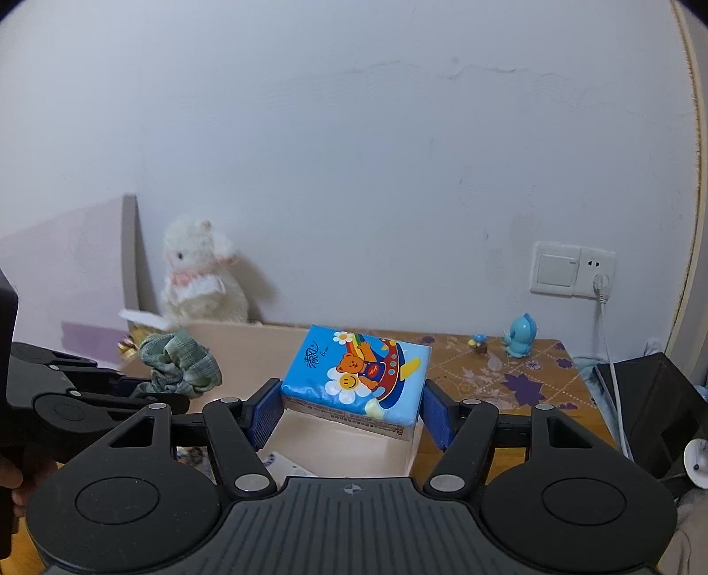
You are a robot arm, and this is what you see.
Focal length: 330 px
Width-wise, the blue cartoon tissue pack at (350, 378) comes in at 5.5 cm.
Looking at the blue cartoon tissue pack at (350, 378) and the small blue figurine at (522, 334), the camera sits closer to the blue cartoon tissue pack.
